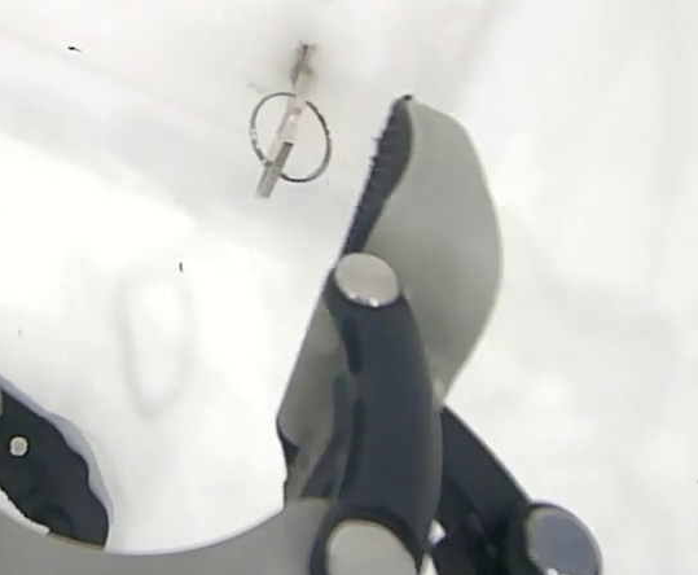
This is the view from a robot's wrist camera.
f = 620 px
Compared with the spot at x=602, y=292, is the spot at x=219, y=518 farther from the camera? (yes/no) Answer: yes
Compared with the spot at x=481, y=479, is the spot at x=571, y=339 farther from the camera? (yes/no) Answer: yes
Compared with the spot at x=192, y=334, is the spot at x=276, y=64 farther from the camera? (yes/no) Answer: no
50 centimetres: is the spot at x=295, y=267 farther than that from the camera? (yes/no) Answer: no
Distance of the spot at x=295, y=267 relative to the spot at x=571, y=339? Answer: 8.6 centimetres
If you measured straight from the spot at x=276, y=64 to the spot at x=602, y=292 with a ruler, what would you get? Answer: 12.2 centimetres
